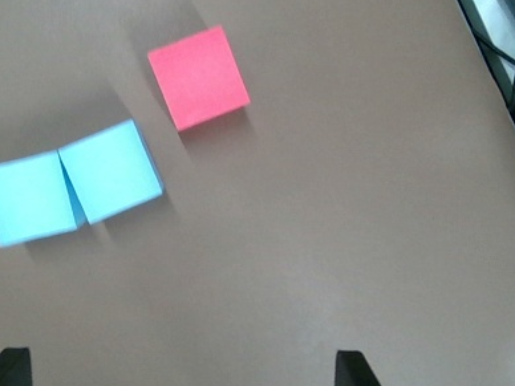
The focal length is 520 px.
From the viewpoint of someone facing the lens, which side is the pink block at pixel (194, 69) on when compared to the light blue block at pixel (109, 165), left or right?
left
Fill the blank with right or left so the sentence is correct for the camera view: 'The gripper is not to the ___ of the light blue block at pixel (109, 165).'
left
